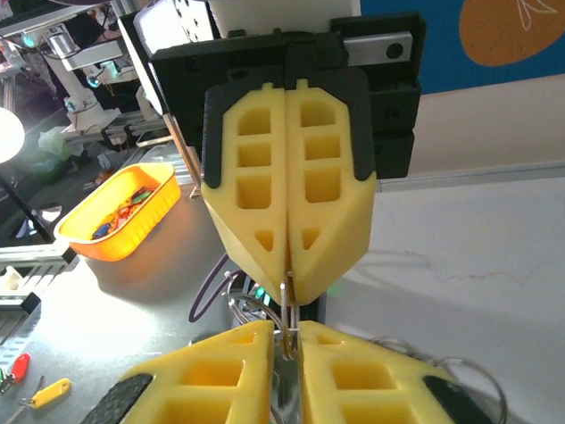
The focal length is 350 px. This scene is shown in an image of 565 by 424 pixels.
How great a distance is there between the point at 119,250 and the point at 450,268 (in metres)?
0.54

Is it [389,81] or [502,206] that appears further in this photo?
[502,206]

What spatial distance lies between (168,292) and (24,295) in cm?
25.7

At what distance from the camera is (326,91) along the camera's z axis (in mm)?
110

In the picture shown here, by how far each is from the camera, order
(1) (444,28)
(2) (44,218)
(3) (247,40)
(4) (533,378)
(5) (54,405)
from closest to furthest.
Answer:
1. (3) (247,40)
2. (4) (533,378)
3. (5) (54,405)
4. (1) (444,28)
5. (2) (44,218)

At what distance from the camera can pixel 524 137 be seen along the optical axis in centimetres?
63.7

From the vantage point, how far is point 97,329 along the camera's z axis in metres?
0.53

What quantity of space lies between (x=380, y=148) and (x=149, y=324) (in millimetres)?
478

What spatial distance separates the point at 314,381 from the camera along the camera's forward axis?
0.06m

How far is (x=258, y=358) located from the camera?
70 millimetres

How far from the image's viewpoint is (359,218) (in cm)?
9.7

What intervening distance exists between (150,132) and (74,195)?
6.641ft

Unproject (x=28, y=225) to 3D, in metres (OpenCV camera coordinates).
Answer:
(-1.834, 0.097, 2.497)

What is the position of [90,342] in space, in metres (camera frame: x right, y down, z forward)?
(-0.284, 0.193, 0.514)

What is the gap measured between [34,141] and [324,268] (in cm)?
355.6

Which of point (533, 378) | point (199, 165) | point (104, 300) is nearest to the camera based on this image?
point (533, 378)

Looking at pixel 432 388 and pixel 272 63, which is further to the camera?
pixel 272 63

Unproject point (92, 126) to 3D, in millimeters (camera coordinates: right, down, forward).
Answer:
(-633, -285, 1157)

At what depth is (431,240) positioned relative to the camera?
522mm

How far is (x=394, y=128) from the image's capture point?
5.74 inches

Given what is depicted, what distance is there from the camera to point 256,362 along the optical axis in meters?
0.07

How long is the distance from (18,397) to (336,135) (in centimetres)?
58.7

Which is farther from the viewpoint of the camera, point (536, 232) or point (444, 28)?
point (444, 28)
